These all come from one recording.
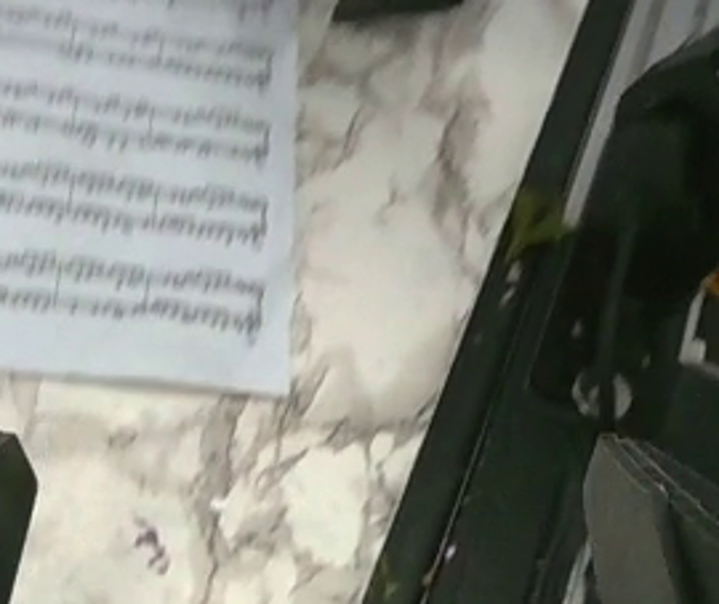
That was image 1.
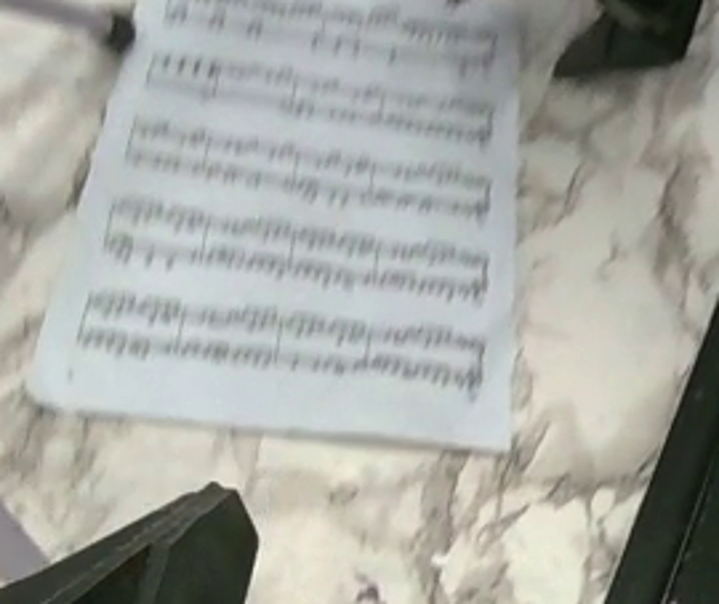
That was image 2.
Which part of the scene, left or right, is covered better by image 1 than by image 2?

right

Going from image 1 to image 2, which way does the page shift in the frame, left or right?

right

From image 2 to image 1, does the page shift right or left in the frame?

left

